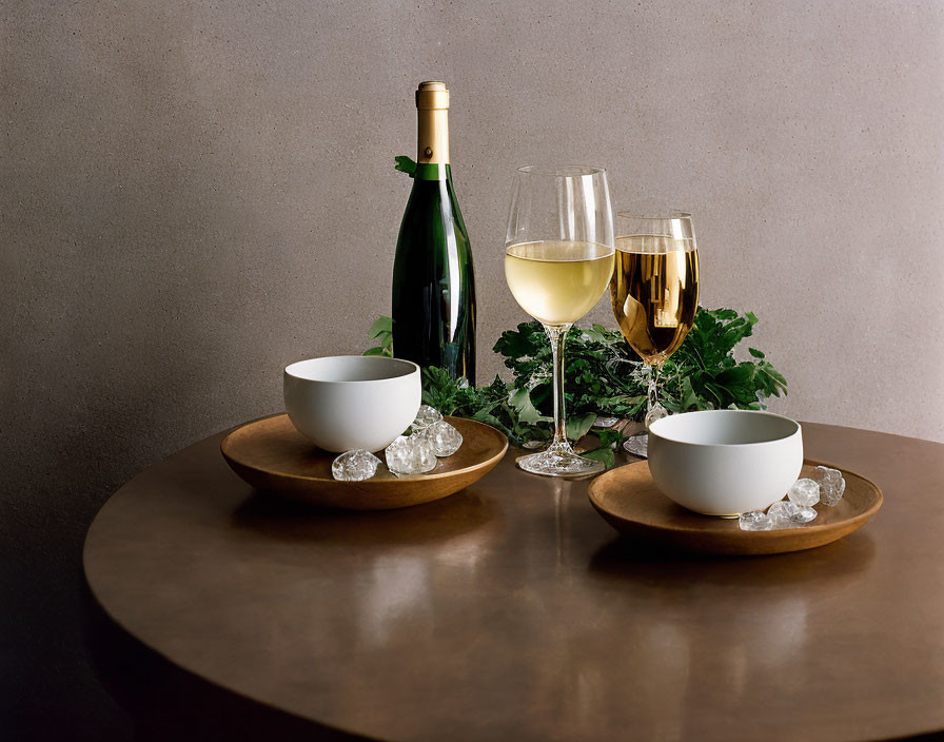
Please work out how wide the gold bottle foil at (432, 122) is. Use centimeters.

Around 2.7 cm, I'd say.

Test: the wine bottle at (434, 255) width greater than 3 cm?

Yes

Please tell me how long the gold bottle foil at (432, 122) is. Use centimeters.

7.4 cm.

